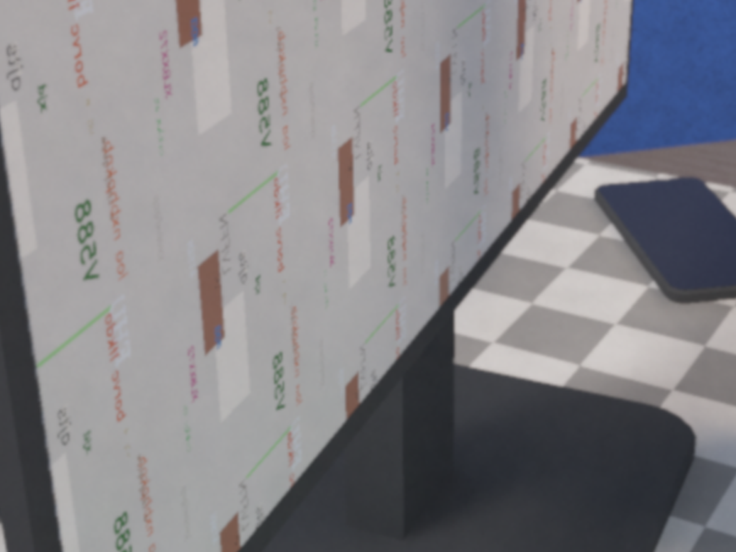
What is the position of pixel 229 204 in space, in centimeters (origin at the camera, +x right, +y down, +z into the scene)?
(-3.5, -1.8, 35.9)

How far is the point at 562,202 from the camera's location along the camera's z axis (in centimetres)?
87.2

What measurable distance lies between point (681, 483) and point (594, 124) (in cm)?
18.6

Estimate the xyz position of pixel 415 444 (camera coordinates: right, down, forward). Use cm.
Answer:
(1.9, 6.6, 55.8)

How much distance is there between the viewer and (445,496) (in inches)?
23.25

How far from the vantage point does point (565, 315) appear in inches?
29.37

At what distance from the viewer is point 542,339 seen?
0.725m

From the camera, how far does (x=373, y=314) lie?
46.4cm

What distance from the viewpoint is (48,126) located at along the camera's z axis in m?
0.283

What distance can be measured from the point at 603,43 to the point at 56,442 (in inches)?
17.28

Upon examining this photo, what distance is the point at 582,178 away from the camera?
903mm

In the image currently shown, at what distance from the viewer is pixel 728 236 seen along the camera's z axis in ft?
2.649
